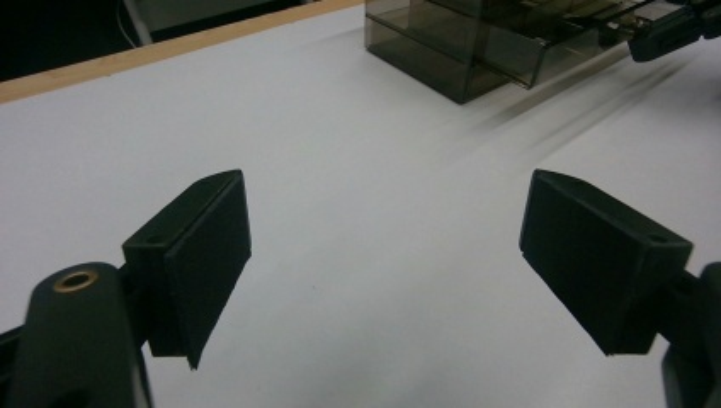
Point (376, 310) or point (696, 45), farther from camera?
Between point (376, 310) and point (696, 45), the greater distance from the camera belongs to point (696, 45).

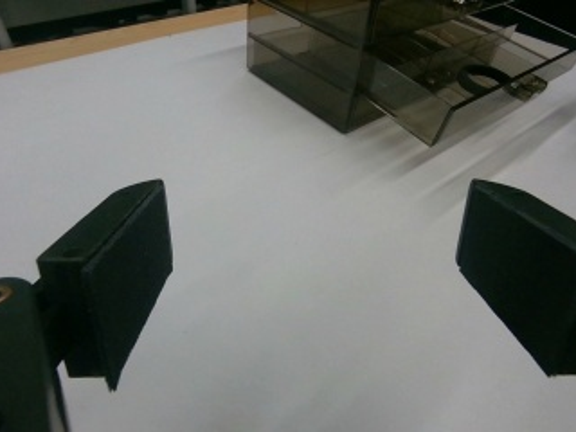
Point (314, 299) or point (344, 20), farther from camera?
Between point (314, 299) and point (344, 20), the greater distance from the camera belongs to point (344, 20).

